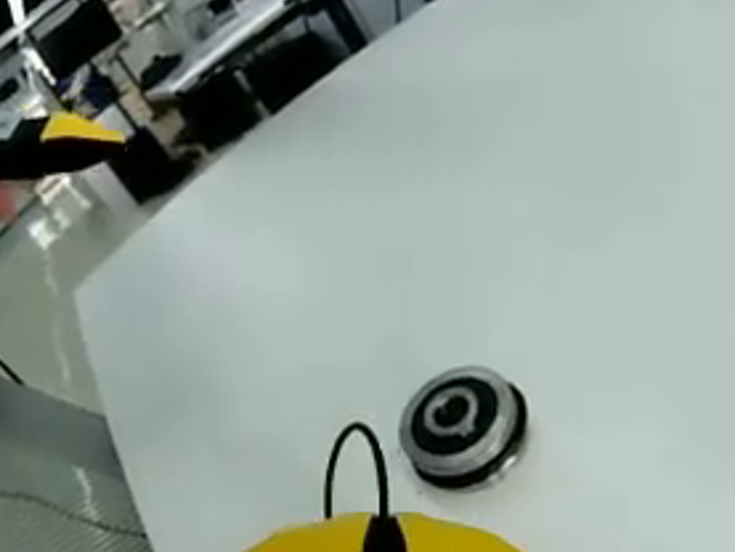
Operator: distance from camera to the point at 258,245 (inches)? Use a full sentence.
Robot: The point at 258,245 is at a depth of 16.0 inches.
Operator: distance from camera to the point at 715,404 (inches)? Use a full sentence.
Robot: The point at 715,404 is at a depth of 5.9 inches.
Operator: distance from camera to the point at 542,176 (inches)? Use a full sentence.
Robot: The point at 542,176 is at a depth of 11.4 inches.
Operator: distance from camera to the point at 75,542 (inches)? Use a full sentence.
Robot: The point at 75,542 is at a depth of 9.3 inches.
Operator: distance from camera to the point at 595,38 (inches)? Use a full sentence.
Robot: The point at 595,38 is at a depth of 15.3 inches.
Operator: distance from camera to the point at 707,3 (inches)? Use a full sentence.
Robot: The point at 707,3 is at a depth of 13.5 inches.
